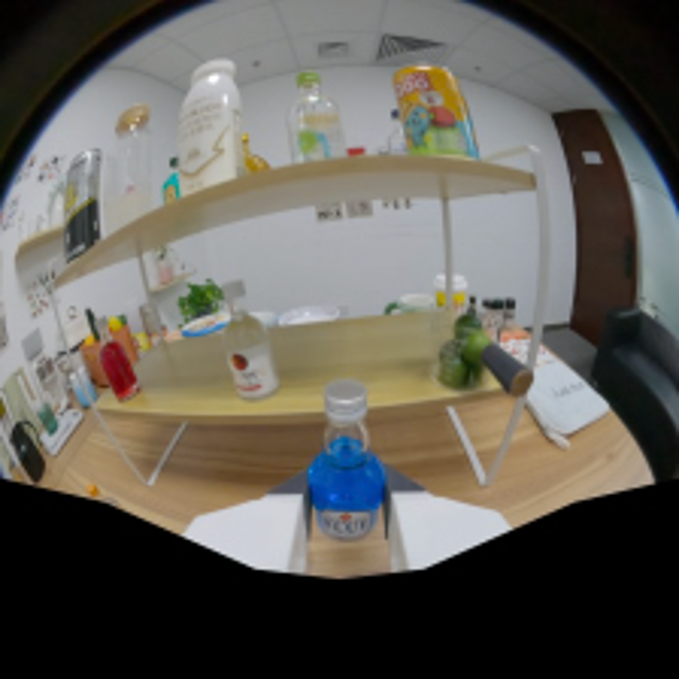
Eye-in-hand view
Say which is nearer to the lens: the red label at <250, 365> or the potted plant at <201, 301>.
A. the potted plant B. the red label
B
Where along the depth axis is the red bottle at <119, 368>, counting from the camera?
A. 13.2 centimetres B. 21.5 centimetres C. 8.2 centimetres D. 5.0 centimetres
B
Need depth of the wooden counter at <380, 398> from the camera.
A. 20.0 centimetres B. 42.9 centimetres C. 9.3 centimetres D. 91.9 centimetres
A
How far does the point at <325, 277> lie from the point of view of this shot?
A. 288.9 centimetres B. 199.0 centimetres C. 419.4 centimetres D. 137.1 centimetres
B
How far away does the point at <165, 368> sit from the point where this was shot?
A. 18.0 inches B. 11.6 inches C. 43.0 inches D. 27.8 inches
B
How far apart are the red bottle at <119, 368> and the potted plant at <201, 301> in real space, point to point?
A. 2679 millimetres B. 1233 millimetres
B
